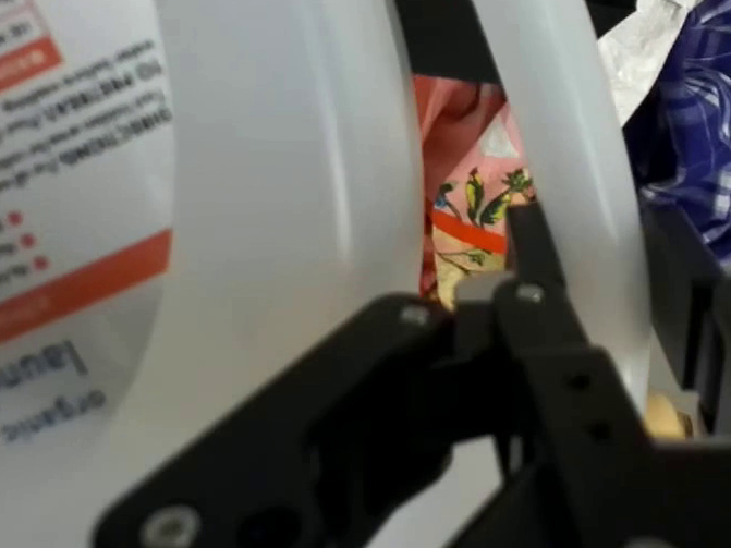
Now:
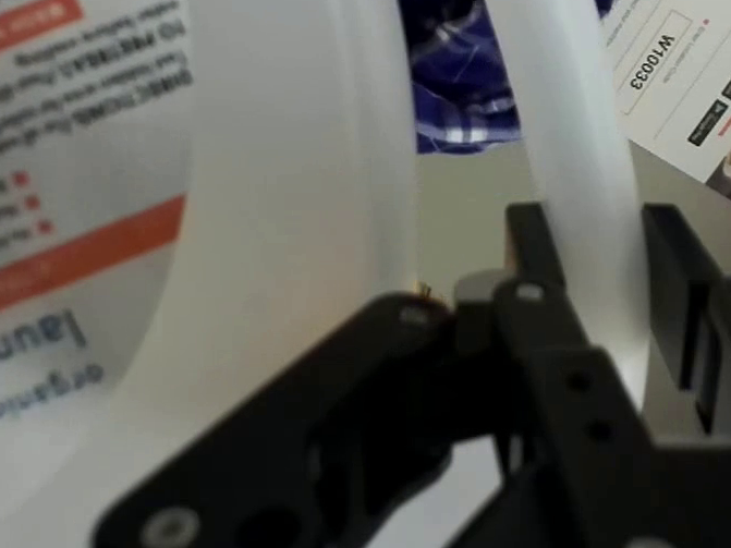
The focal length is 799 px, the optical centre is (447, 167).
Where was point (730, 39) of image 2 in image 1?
out of view
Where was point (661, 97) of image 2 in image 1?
out of view
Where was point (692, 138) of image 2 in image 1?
out of view
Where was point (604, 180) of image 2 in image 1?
moved
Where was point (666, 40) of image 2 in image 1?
out of view
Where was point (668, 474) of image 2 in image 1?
on the gripper
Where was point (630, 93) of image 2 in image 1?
out of view
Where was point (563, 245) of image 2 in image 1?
on the gripper
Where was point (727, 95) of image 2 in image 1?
out of view
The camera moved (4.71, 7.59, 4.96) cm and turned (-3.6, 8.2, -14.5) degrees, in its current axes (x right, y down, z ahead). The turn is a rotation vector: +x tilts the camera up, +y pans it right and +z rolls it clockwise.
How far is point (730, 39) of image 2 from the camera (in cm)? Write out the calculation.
Same point in image 1: out of view, so can't triangulate
Depth by eye: about 98.2 cm
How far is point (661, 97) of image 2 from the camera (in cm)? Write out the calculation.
Same point in image 1: out of view, so can't triangulate
Depth by eye: about 101.5 cm
